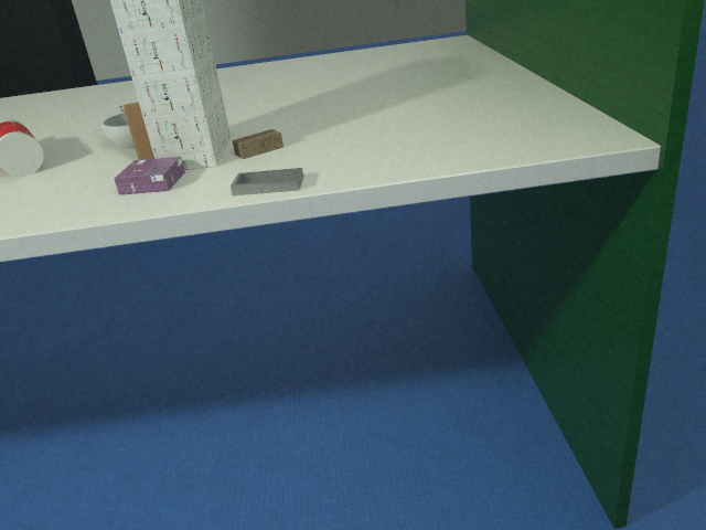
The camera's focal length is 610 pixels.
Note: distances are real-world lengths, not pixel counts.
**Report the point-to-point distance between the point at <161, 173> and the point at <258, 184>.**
5.2 inches

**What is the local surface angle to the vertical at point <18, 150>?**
0 degrees

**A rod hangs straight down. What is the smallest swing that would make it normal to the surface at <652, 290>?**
90 degrees

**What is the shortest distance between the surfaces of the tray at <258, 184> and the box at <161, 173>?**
3.5 inches

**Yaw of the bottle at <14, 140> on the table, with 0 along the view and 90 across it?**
30 degrees

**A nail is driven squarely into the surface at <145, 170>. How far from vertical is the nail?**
1 degree

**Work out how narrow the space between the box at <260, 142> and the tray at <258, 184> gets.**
3.6 inches

